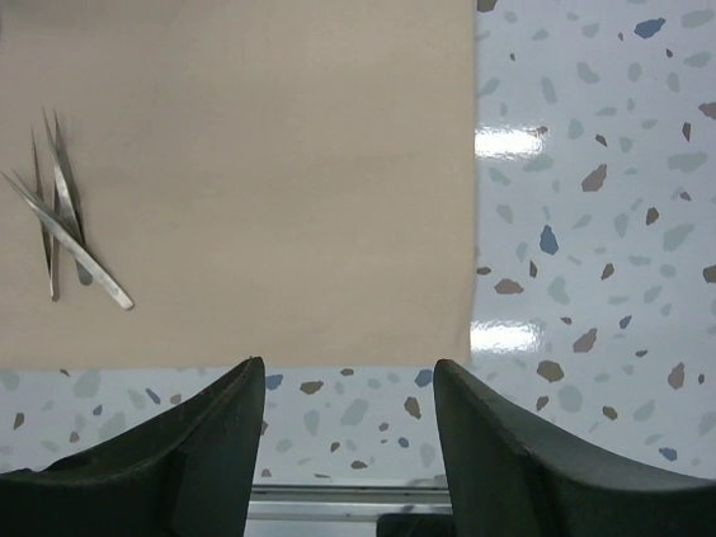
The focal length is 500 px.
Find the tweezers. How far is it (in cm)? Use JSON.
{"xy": [51, 220], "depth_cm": 37.0}
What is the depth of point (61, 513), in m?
0.048
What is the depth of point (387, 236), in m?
0.372
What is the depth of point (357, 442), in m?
0.407
